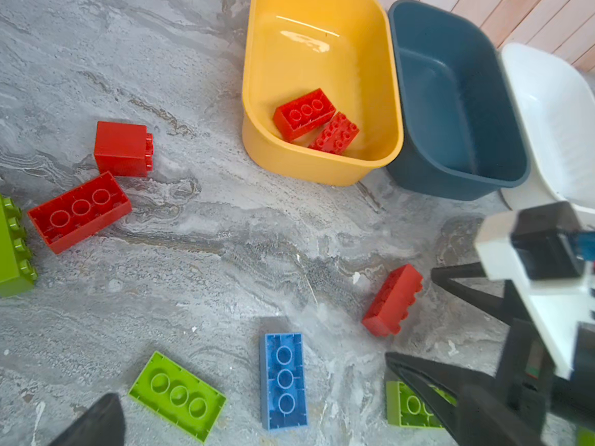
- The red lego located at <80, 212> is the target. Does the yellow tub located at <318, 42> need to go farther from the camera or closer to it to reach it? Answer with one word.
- closer
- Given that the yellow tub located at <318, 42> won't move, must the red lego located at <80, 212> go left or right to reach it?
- right
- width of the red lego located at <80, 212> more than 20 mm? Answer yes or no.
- yes
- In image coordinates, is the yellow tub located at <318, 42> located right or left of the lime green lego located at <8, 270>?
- right
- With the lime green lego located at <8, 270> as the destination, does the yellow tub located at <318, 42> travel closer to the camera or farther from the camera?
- closer
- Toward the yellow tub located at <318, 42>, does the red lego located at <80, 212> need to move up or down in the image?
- up
